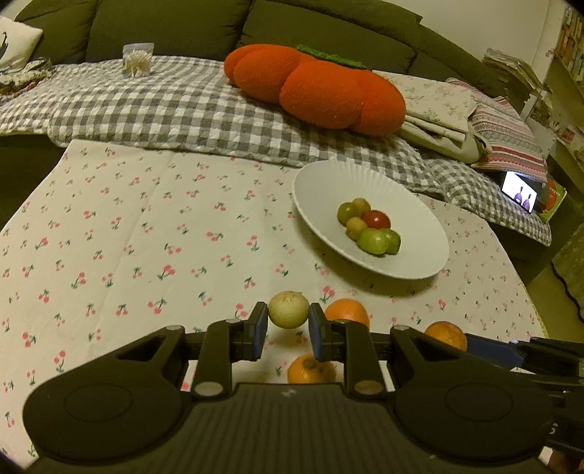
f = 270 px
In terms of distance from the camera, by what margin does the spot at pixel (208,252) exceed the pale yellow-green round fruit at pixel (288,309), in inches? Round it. 4 inches.
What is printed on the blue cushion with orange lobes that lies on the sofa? No cushion there is blue; the lobed one is plain orange.
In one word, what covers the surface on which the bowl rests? Tablecloth
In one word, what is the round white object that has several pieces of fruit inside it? Bowl
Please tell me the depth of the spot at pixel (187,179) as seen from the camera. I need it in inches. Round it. 13 inches.
